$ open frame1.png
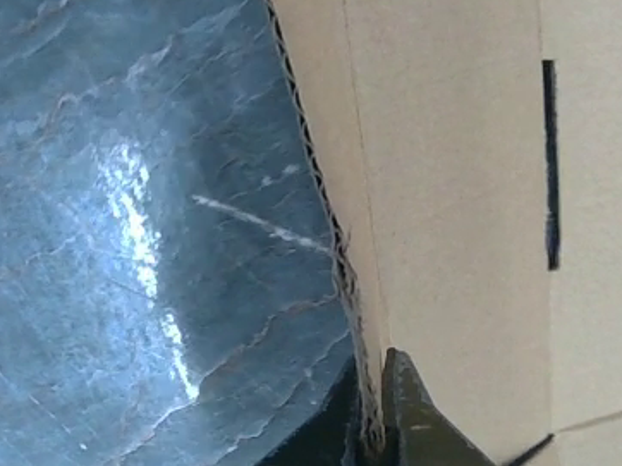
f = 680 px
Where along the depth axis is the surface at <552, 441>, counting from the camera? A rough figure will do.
~21 cm

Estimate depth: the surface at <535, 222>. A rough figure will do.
~19 cm

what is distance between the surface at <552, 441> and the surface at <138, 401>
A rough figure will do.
~13 cm

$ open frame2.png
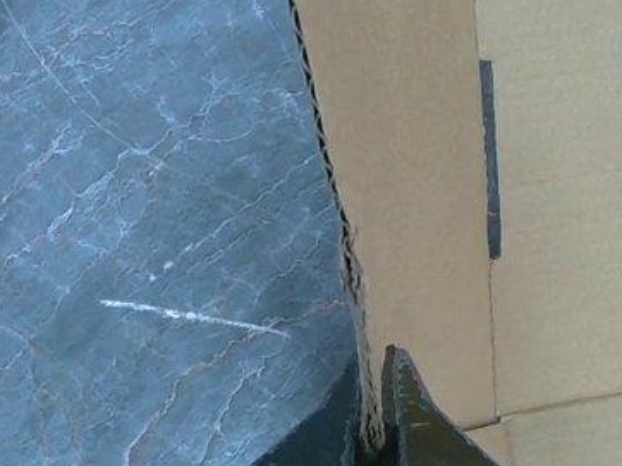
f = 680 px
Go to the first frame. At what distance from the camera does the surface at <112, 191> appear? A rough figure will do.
~18 cm

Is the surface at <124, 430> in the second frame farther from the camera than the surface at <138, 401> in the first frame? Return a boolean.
true

